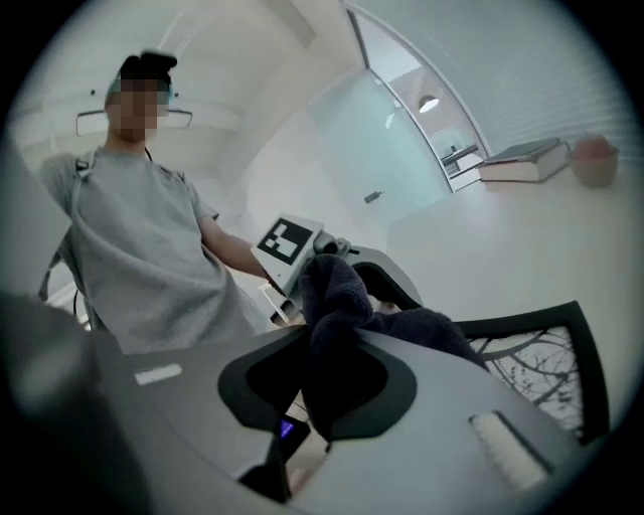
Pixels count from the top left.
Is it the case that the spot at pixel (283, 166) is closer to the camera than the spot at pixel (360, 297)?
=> no
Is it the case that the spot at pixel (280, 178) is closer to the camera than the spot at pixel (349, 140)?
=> no
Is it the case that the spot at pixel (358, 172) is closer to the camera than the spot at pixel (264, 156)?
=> yes
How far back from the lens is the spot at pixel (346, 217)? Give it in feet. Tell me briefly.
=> Maybe 6.1 feet.
